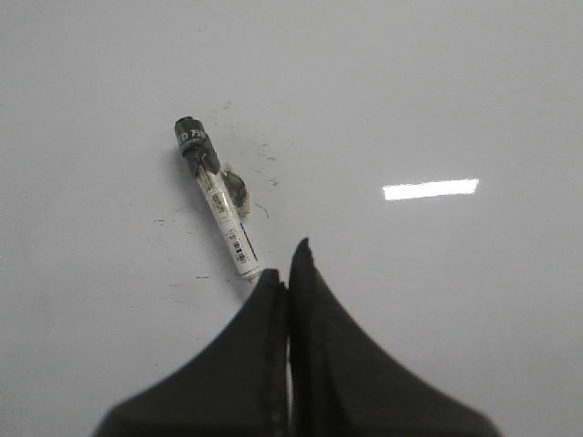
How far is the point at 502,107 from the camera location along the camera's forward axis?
32.5cm

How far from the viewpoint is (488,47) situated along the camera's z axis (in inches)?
12.92

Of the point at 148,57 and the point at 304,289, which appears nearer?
the point at 304,289

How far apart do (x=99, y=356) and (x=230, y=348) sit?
277 millimetres

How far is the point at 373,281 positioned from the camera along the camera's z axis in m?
0.315

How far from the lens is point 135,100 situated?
0.330 meters

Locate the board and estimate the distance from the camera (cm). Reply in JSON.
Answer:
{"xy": [437, 92], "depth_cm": 32.7}

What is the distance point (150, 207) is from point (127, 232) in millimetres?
24

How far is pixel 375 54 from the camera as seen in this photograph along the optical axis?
330mm

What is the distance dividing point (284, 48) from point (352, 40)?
1.97 inches

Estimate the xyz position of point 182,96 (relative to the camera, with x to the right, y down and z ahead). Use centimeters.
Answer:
(-8.1, -7.5, 33.0)

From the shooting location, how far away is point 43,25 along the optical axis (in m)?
0.334

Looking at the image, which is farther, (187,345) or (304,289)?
(187,345)

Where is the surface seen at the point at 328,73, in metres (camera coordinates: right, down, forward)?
(0.027, -0.092, 0.330)

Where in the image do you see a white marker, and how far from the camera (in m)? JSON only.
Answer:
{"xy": [219, 200], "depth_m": 0.296}

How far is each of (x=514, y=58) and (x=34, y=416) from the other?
16.57 inches

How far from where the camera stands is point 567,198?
0.316 meters

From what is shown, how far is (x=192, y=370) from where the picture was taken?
0.071m
